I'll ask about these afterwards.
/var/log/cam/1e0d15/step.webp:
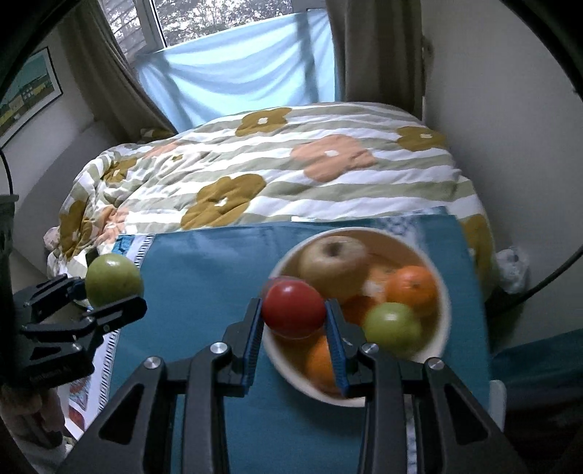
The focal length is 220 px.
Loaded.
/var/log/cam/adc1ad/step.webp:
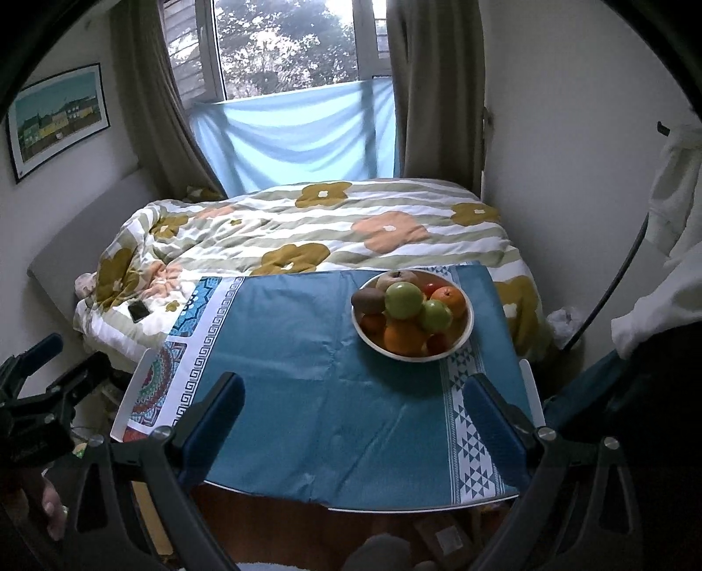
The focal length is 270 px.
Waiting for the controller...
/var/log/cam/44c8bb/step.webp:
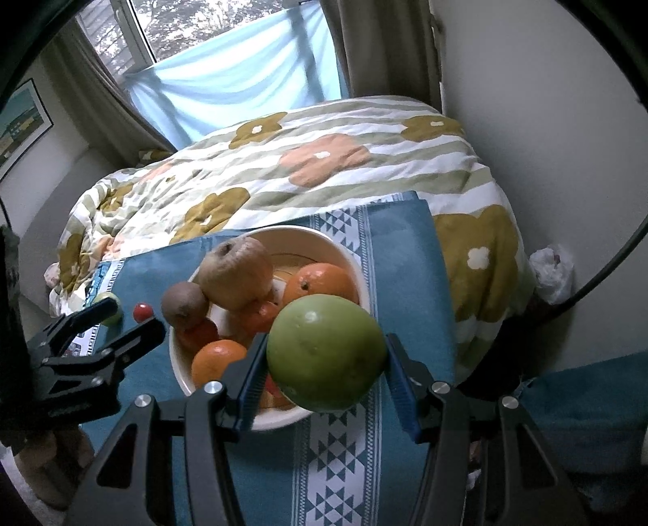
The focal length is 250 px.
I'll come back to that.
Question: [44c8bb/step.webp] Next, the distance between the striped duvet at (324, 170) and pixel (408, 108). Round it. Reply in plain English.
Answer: It's about 55 centimeters.

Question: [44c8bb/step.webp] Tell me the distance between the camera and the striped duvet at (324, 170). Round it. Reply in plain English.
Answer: Depth: 67 centimeters.

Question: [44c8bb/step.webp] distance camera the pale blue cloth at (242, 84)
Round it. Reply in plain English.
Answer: That's 106 centimeters.

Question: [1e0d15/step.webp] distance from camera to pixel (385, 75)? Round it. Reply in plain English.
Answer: I'd say 90 centimeters.

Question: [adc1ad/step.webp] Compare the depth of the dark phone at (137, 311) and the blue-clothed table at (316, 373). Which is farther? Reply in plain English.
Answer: Farther: the dark phone

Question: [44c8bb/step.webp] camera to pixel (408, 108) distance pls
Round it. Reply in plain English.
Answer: Roughly 82 centimeters.

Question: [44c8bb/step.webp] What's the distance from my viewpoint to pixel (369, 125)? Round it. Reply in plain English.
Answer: 76 centimeters, roughly.

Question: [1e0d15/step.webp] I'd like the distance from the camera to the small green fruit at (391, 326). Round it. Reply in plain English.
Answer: Looks like 16 centimeters.

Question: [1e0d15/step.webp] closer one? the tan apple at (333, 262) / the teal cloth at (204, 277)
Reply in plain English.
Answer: The closer one is the tan apple.

